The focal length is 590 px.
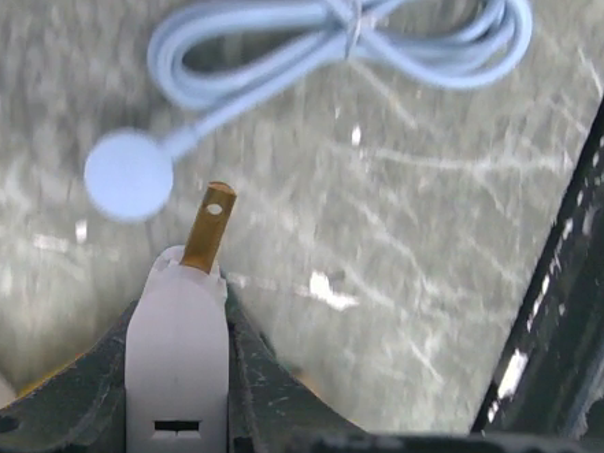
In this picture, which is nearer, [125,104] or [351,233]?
[125,104]

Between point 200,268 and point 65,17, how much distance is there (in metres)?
0.186

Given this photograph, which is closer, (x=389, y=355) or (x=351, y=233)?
(x=351, y=233)

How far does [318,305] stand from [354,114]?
0.101 meters

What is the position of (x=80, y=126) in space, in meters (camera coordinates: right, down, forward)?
(-0.100, -0.045, 0.257)

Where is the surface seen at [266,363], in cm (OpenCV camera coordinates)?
(-0.6, 2.4, 10.3)

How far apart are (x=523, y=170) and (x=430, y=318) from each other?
9.6cm

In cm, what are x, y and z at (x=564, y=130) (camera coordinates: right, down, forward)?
(14.1, -5.2, 34.6)

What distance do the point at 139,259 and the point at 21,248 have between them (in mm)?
55

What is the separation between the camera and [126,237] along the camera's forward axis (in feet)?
0.907

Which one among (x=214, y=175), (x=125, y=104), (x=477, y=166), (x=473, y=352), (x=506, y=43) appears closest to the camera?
(x=125, y=104)

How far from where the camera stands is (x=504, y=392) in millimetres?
381

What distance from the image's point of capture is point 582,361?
0.391 m

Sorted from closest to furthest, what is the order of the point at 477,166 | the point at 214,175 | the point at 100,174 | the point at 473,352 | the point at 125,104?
the point at 100,174 → the point at 125,104 → the point at 214,175 → the point at 477,166 → the point at 473,352

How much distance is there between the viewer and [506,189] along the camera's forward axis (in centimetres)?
34.3

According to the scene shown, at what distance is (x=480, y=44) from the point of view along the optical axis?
300 millimetres

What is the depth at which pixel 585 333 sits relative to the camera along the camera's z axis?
1.268 feet

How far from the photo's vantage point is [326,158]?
302 mm

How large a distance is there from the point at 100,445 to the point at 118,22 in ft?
0.743

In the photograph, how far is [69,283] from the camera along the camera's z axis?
0.893 ft

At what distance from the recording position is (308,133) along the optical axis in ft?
0.970

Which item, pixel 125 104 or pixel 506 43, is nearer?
pixel 125 104

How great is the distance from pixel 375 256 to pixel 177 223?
0.109 m
